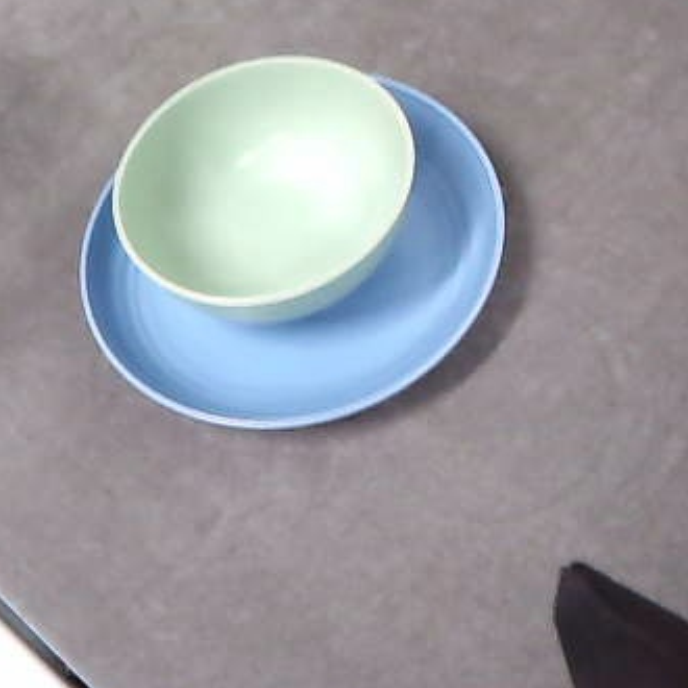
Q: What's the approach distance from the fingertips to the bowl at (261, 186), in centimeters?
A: ~36.6 centimeters.
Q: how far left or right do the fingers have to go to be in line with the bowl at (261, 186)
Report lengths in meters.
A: Right: 0.025 meters.
